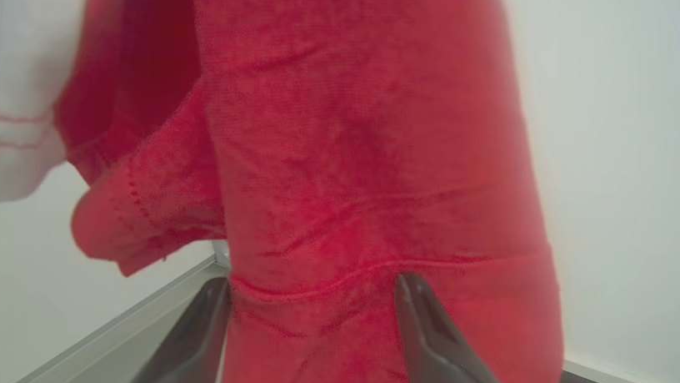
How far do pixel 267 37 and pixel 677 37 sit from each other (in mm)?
548

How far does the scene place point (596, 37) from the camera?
1.686 feet

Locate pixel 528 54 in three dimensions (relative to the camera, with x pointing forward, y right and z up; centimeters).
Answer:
(55.6, 23.2, 16.9)

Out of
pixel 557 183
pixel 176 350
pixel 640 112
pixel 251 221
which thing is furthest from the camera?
pixel 557 183

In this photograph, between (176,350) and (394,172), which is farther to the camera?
(394,172)

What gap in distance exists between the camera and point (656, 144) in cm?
51.8

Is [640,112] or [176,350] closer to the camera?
[176,350]

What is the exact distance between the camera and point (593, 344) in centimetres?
64.8

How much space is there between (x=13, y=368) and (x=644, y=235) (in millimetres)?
982

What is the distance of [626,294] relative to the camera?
0.595m

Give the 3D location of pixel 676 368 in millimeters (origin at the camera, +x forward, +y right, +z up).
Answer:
(595, 491, -256)

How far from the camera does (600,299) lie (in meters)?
0.619

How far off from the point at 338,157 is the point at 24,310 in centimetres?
76.5

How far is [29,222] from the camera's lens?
0.612 metres

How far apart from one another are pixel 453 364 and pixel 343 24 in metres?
0.075

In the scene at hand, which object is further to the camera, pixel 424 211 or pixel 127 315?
pixel 127 315

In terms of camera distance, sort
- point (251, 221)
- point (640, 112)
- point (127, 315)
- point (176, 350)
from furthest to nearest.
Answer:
point (127, 315), point (640, 112), point (251, 221), point (176, 350)

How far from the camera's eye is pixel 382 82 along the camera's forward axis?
0.101 meters

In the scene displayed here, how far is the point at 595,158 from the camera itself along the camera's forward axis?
0.558m

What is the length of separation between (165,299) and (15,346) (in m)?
0.296

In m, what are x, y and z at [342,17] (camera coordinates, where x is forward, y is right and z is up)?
(0.096, 0.000, 0.038)

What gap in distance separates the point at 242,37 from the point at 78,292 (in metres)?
0.788

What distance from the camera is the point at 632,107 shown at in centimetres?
51.8
